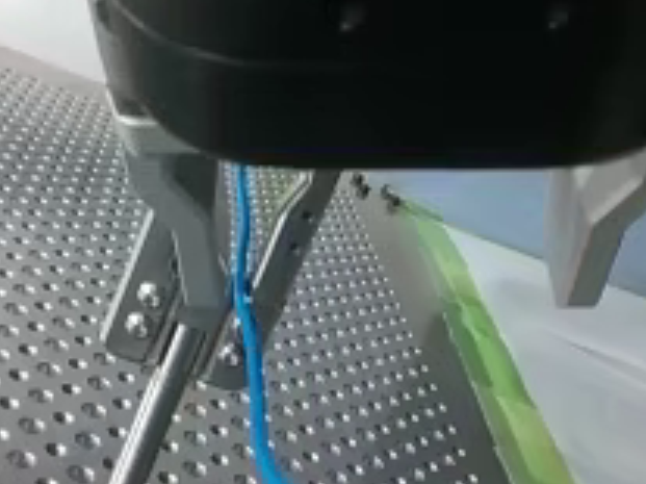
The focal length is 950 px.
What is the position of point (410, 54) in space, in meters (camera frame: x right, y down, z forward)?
(0.008, -0.016, 0.083)

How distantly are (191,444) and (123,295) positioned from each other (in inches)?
7.47

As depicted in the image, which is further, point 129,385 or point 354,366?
point 354,366

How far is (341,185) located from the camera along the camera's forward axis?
2.676 ft

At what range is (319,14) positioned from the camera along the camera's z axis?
0.262ft

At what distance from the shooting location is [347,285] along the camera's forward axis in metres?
0.592

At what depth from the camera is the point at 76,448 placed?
0.331 meters

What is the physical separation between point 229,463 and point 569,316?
1.461 feet

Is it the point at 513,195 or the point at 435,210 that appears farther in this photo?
the point at 513,195

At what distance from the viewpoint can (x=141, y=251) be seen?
180mm

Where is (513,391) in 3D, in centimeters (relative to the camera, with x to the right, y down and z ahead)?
(10.9, 8.6, 54.1)

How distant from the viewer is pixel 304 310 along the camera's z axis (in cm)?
52.7

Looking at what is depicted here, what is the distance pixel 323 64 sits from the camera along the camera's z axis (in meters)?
0.083

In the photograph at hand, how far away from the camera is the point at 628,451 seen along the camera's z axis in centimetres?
54.2

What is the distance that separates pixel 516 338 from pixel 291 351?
0.216 metres

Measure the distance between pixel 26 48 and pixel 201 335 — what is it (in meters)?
1.133

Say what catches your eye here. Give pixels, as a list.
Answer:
- cable (244, 316)
- forked clip (182, 291)

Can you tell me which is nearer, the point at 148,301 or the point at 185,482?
the point at 148,301
